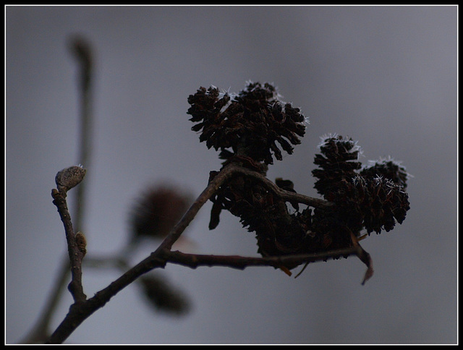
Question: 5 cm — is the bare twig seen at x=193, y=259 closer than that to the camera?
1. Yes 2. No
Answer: 2

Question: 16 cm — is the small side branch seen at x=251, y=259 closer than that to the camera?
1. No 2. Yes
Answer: 2

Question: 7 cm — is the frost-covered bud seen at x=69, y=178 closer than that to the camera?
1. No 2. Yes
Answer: 1

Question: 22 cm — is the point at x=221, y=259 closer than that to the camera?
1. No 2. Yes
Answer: 2

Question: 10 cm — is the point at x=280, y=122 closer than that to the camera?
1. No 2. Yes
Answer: 1

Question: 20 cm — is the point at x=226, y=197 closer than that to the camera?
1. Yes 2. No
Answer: 1

